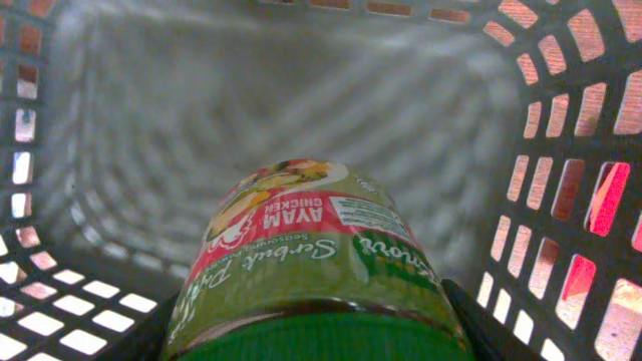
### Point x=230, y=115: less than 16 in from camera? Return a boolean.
True

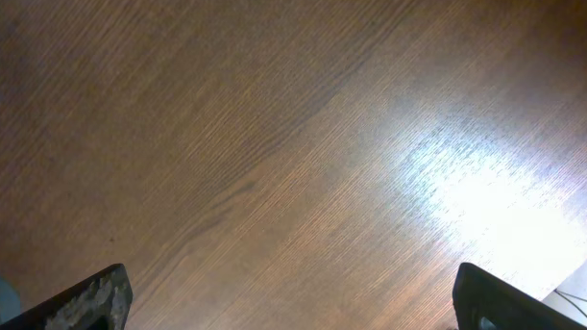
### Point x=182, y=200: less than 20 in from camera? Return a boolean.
True

